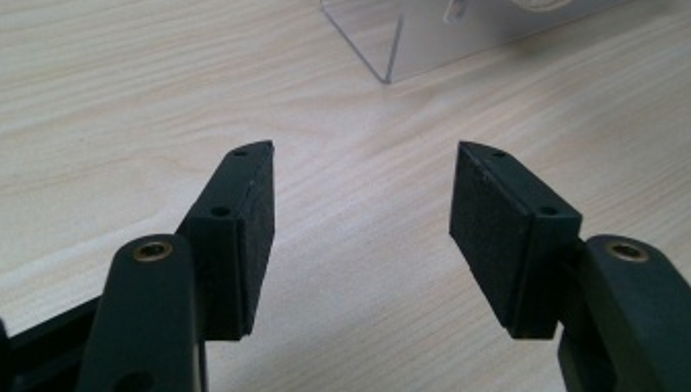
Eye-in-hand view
the spot at pixel (509,31) or the spot at pixel (407,237) nearer camera:
The spot at pixel (407,237)
estimated depth of the spot at pixel (566,163):
188 mm
sensor-to-spot at pixel (509,52) distance:
223 mm
the spot at pixel (78,13) z distance from camera:
209 mm
the spot at pixel (448,74) camera distance:
210 mm
the spot at pixel (433,253) depth:
160 mm
